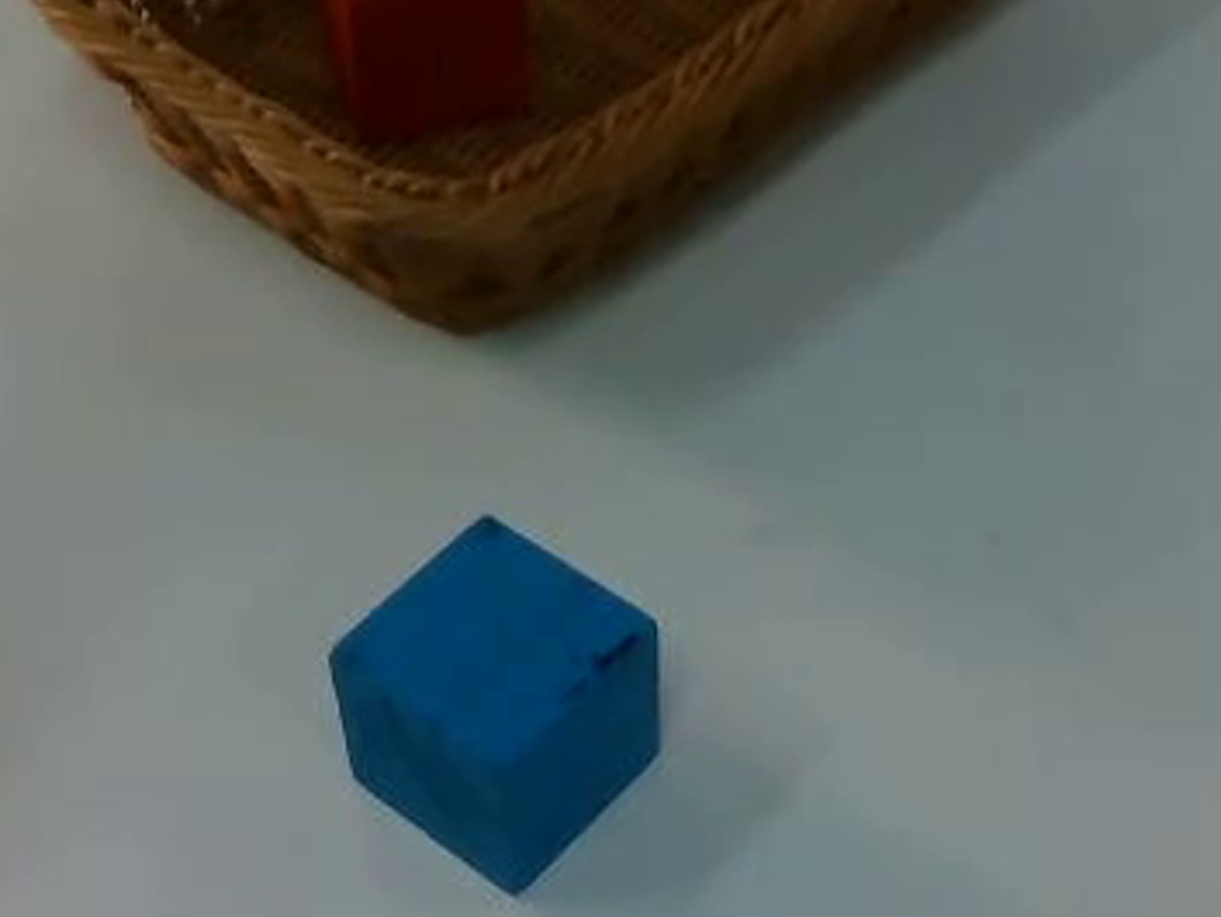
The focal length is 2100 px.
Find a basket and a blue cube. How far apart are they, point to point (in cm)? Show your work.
Basket: pixel (468, 219), depth ≈ 49.3 cm
Blue cube: pixel (499, 700), depth ≈ 42.0 cm
Offset in the image plane ≈ 10.8 cm
Depth offset = 49.3 - 42.0 = 7.3 cm
Distance = sqrt(offset in the image plane^2 + depth offset^2) = sqrt(10.8^2 + 7.3^2) = 13.0 cm
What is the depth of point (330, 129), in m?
0.603
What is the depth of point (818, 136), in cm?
60.7
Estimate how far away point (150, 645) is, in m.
0.498
